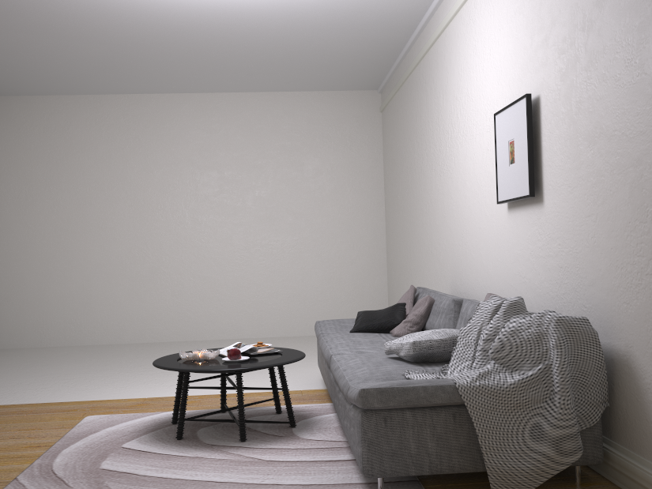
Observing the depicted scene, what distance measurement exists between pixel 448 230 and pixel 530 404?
122 inches

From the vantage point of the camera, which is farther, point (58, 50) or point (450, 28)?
point (58, 50)

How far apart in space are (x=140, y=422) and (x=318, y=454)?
4.78ft

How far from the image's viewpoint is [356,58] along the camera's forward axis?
775cm

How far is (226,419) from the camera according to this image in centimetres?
438

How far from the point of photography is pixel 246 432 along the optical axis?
13.8ft

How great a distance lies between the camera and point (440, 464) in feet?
9.84

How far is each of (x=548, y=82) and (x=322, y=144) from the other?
18.5 ft

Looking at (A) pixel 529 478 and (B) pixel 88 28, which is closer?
(A) pixel 529 478

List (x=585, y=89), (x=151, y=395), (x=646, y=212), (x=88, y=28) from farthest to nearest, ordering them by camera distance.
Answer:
1. (x=88, y=28)
2. (x=151, y=395)
3. (x=585, y=89)
4. (x=646, y=212)

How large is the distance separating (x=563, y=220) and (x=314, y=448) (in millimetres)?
1795

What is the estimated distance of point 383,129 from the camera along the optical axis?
918 cm

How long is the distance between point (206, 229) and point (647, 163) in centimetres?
692

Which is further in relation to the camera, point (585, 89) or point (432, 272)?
point (432, 272)

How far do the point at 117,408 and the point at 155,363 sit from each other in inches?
43.1

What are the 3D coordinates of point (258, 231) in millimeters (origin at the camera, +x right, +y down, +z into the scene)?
(-878, -165, 9151)

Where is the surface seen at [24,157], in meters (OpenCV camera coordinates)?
(-3.85, -1.11, 8.94)

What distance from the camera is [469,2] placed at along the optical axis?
514 centimetres

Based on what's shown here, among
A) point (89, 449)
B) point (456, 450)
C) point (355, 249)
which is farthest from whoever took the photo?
point (355, 249)

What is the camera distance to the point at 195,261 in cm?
908

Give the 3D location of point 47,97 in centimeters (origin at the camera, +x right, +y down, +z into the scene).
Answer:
(-357, -188, 897)

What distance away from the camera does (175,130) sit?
9.09m

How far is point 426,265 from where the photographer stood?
271 inches
